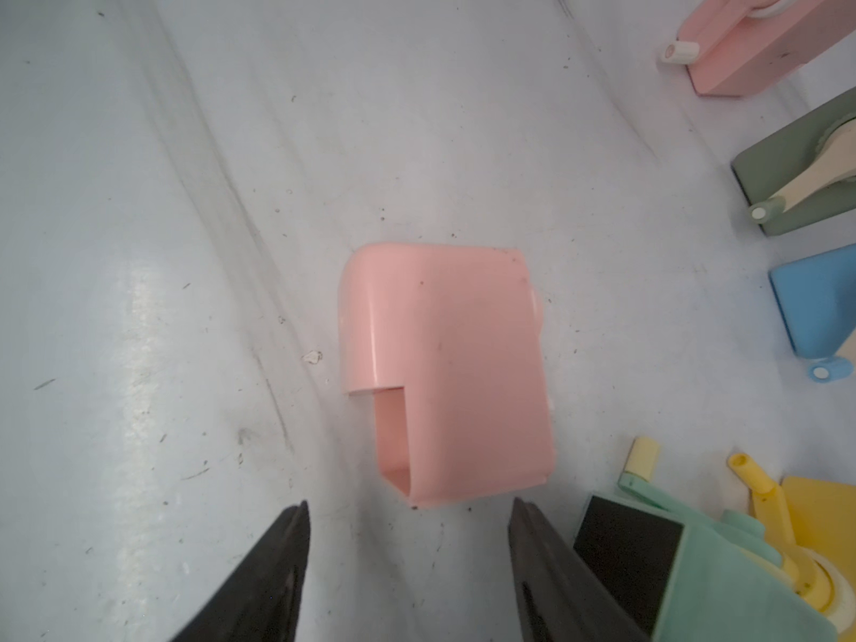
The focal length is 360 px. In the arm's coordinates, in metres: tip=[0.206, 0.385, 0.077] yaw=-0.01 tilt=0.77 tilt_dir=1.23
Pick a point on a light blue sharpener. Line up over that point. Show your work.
Light blue sharpener: at (820, 284)
Going straight down, the gripper lands at: (368, 489)
Gap right in the image ~ 0.256 m
Gap up in the image ~ 0.100 m
Image right, in the arm's axes = (cos(yaw), sin(yaw)) = (cos(-0.01), sin(-0.01)) = (1.000, -0.010)
Image up, in the arm's axes = (-sin(yaw), cos(yaw)) = (0.010, 1.000)
Move = gap right * image right + gap up * image up = 0.256 * (1.000, -0.010) + 0.100 * (0.010, 1.000) = (0.257, 0.097) m
New position = tip + move = (0.206, 0.385) + (0.257, 0.097) = (0.463, 0.482) m
Distance to move = sqrt(0.257**2 + 0.097**2) = 0.275 m
Lined up to begin with (within 0.02 m)? 0.275 >= 0.02, so no
